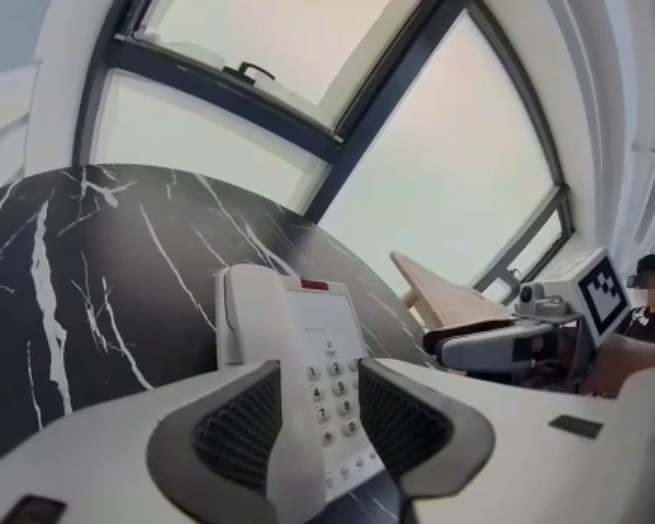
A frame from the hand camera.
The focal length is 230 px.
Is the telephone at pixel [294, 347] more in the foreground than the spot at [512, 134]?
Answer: Yes.
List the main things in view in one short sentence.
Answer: In view are a white telephone, a dark marbled table, gripper jaws, a wooden object, a device with a black-and-white marker, windows and part of a person.
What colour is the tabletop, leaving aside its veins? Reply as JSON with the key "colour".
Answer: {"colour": "black"}
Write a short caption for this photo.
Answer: Gripper reaching for a desk phone
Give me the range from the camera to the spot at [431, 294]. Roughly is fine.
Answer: 62 centimeters.
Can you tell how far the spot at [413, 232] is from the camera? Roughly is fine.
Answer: 122 centimeters.
